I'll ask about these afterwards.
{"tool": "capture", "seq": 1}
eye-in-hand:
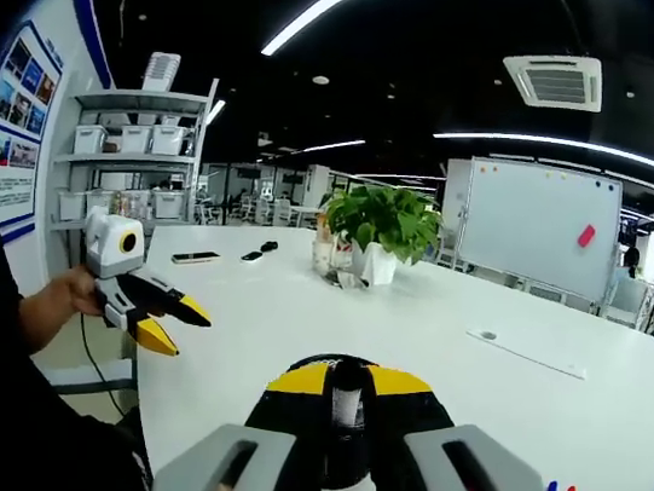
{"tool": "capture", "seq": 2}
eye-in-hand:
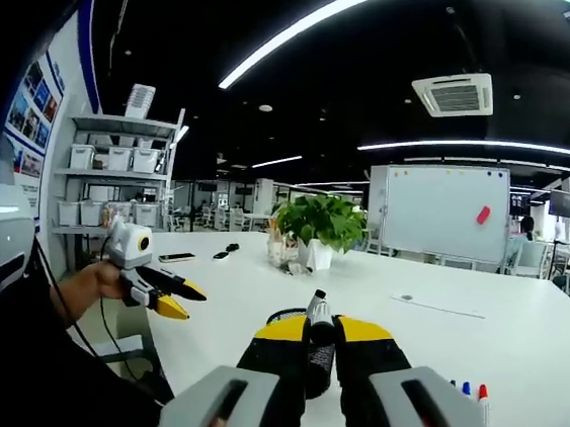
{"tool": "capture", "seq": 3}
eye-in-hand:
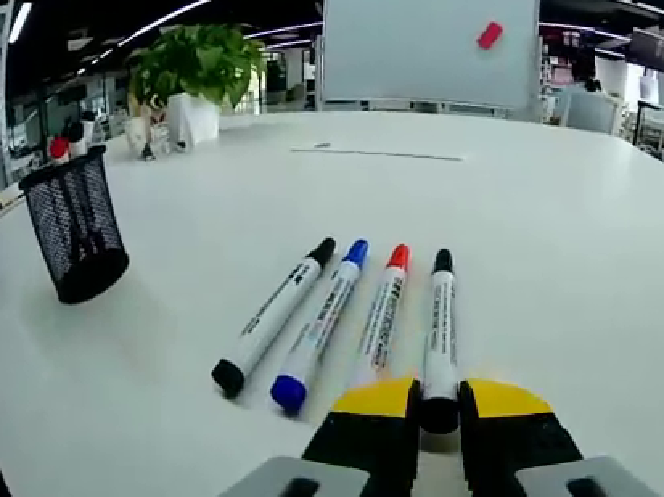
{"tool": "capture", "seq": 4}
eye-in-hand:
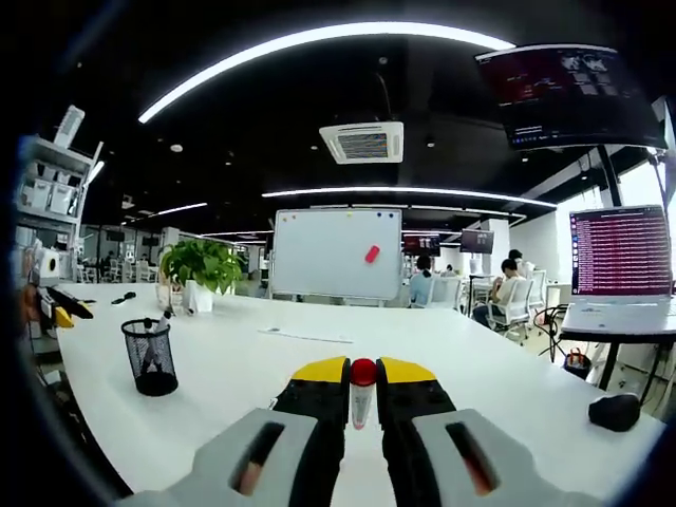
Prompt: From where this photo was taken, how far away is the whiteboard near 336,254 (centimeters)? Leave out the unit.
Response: 148.6

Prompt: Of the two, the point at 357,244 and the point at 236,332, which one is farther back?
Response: point at 357,244

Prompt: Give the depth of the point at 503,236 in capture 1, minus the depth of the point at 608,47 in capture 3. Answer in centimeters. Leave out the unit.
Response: -234.2

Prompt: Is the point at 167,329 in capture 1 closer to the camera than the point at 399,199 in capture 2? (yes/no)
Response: yes

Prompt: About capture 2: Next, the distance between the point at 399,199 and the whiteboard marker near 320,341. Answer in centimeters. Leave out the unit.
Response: 145.8

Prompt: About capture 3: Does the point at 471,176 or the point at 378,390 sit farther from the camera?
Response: point at 471,176

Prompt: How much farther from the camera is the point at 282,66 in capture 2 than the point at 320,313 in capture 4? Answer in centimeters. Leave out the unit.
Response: 130.1

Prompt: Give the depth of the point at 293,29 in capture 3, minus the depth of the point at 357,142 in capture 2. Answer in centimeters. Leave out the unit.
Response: 64.1

